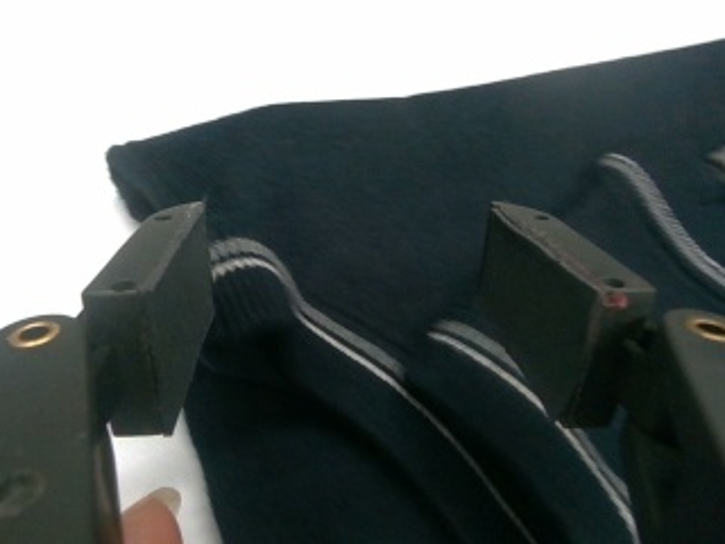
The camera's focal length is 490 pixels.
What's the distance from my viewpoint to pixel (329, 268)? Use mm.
162

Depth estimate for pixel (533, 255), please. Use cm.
9.3

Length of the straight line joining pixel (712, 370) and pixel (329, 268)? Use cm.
11.2

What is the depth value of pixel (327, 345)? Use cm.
14.3

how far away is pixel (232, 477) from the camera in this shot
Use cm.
12.1

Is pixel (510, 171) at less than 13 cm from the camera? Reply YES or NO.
NO

